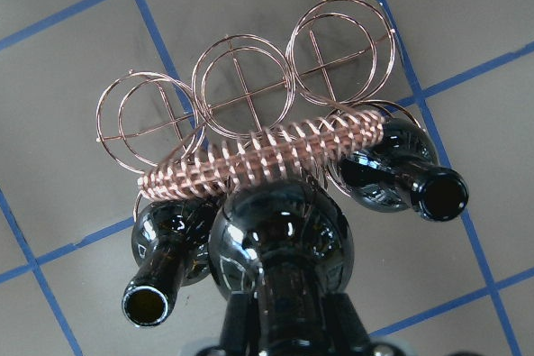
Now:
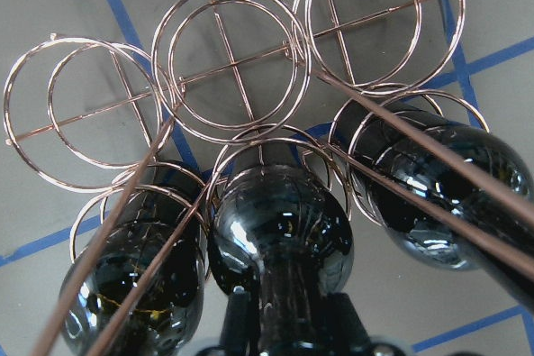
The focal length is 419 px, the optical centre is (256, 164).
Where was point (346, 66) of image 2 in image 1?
[329, 93]
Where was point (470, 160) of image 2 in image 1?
[395, 137]
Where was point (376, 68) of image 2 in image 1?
[352, 93]
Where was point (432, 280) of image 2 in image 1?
[410, 263]
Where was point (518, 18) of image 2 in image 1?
[457, 55]
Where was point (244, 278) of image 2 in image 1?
moved
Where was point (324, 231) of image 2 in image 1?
moved
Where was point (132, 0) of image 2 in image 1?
[176, 52]
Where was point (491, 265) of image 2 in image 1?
[396, 188]
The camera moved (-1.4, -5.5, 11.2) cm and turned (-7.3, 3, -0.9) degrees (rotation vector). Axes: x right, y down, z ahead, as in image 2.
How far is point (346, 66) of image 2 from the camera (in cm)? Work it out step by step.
In image 1: (329, 93)
Lens distortion: small
Without the rotation = (329, 93) rotated by (7.3, -3, 0.9) degrees = (310, 38)
Parallax in x = 310 - 346 = -36 px
Pixels from centre = 310 - 256 = 54 px
Depth = (focal length * move right - pixels from centre * move ahead) / parallax = (419 * (-1.4) - 54 * 11.2) / (-36) = (-586.6 - 604.8) / (-36) = -1191.4 / (-36) = 33.1 cm
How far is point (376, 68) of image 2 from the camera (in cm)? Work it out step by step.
In image 1: (352, 93)
Lens distortion: small
Without the rotation = (352, 93) rotated by (7.3, -3, 0.9) degrees = (333, 39)
Parallax in x = 333 - 376 = -43 px
Pixels from centre = 333 - 256 = 77 px
Depth = (focal length * move right - pixels from centre * move ahead) / parallax = (419 * (-1.4) - 77 * 11.2) / (-43) = (-586.6 - 862.4) / (-43) = -1449 / (-43) = 33.7 cm
